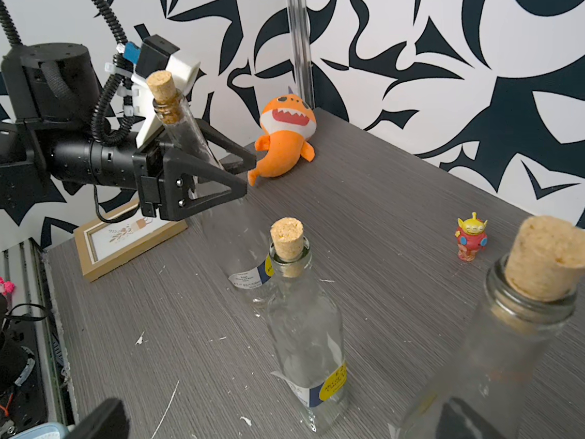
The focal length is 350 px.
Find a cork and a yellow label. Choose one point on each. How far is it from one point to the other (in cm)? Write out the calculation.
Cork: pixel (552, 255), depth: about 11.0 cm
Yellow label: pixel (335, 382), depth: about 32.7 cm
Difference in the image plane: about 14.0 cm
Depth difference = 32.7 - 11.0 = 21.7 cm
Straight-line distance = sqrt(difference in the image plane^2 + depth difference^2) = sqrt(14.0^2 + 21.7^2) = 25.8 cm
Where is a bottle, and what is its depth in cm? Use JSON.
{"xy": [525, 308], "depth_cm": 12.3}
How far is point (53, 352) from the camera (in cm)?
52.3
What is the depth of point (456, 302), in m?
0.477
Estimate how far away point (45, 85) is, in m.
0.296
